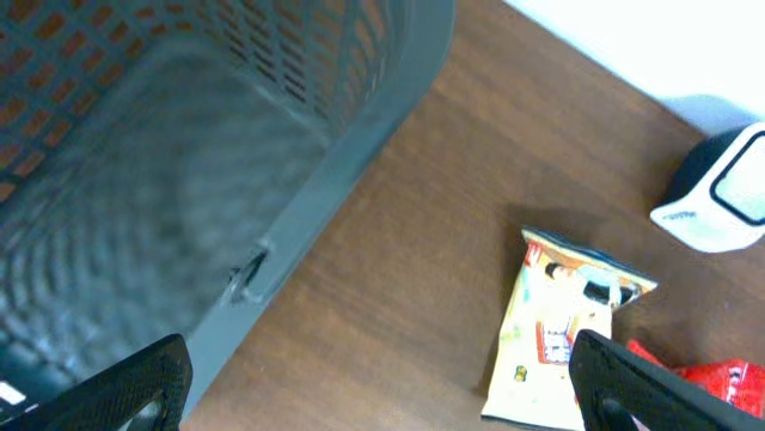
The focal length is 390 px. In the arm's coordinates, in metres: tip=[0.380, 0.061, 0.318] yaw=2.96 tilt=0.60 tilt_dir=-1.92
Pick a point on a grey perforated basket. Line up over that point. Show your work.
Grey perforated basket: at (203, 114)
Spot straight below the gripper: (349, 287)
Offset right in the image ≈ -0.153 m
Offset up in the image ≈ 0.174 m
Image right, in the arm's axes = (cos(yaw), sin(yaw)) = (cos(2.96), sin(2.96)) = (-0.984, 0.181)
Image up, in the arm's axes = (-sin(yaw), cos(yaw)) = (-0.181, -0.984)
Move = offset right × image right + offset up × image up = -0.153 × (-0.984, 0.181) + 0.174 × (-0.181, -0.984) = (0.119, -0.199) m
Target = tip + move = (0.380, 0.061) + (0.119, -0.199) = (0.499, -0.138) m
Distance to move = √(0.119² + (-0.199)²) = 0.232 m
Lined up already (within 0.02 m)? 0.232 ≥ 0.02, so no
